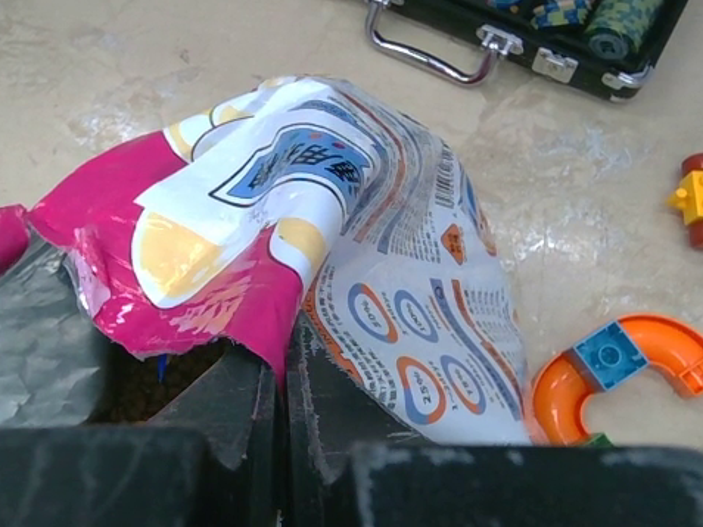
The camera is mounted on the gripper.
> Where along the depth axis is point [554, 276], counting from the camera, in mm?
452 mm from the camera.
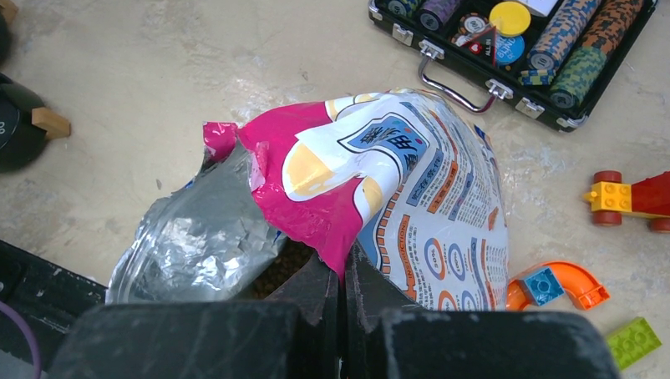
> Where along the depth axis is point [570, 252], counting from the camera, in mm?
411 mm from the camera.
